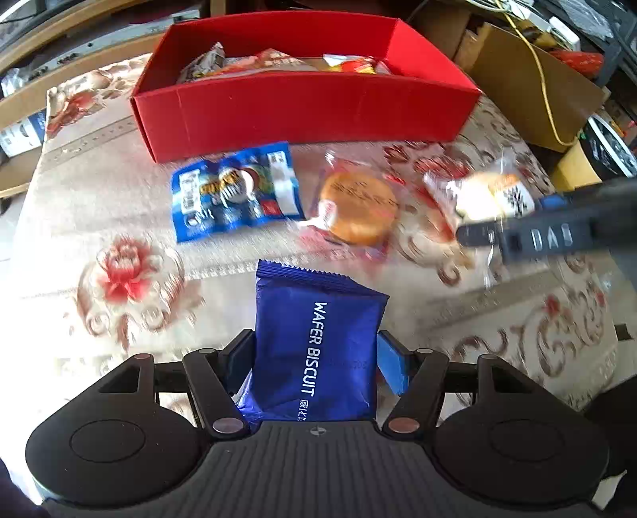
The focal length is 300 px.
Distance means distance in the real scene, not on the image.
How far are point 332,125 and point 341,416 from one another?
0.204 m

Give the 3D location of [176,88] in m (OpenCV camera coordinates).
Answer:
(-0.093, -0.118, 0.153)

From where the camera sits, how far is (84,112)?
9.28 inches

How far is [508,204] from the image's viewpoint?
16.1cm

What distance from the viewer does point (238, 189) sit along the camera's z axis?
0.187 m

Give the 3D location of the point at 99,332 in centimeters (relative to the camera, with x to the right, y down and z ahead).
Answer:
(-13.8, 4.0, 14.8)

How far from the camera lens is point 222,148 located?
0.214 metres

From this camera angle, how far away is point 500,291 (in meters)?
0.199

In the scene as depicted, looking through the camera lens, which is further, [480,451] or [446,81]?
[446,81]

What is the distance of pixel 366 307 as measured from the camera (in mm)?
148

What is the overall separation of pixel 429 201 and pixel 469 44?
1.421 feet

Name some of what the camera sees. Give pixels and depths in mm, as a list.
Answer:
- red box [303,112]: 200 mm
- counter [120,223]: 181 mm
- round orange pastry [358,207]: 183 mm
- blue wafer packet [317,351]: 139 mm
- blue snack bag [235,189]: 186 mm

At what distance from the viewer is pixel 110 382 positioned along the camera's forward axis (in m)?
0.069

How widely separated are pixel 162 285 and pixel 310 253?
97 mm

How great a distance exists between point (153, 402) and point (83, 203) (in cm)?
21.2

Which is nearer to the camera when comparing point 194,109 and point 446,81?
point 194,109

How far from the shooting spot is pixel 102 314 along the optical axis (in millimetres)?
153

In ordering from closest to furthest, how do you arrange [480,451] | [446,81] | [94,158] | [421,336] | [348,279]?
[480,451] → [348,279] → [421,336] → [94,158] → [446,81]
